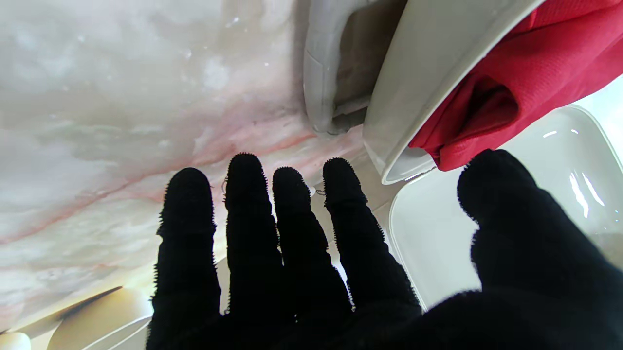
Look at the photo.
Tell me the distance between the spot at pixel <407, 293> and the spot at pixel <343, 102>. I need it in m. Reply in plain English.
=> Straight-line distance, the spot at pixel <407, 293> to the spot at pixel <343, 102>: 0.160 m.
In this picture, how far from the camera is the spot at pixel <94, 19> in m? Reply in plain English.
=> Looking through the camera, the spot at pixel <94, 19> is about 0.091 m away.
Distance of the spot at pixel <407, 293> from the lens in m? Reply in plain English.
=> The spot at pixel <407, 293> has a depth from the camera of 0.091 m.
